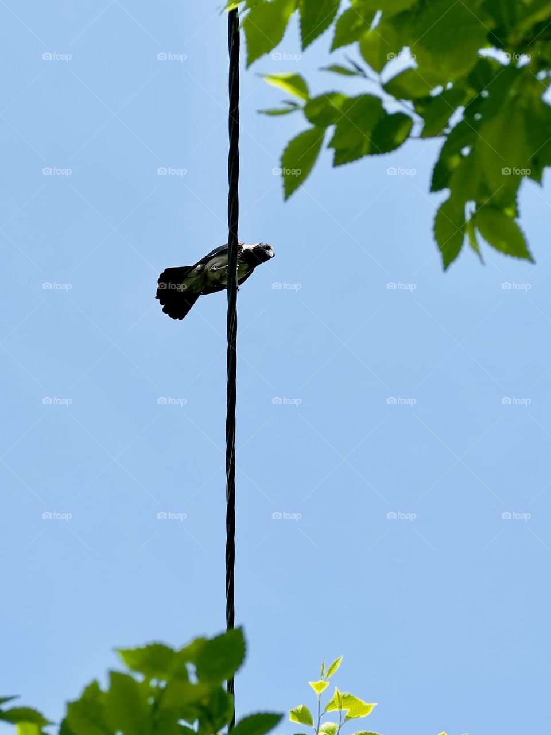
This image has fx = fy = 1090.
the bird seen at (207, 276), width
0.13 m
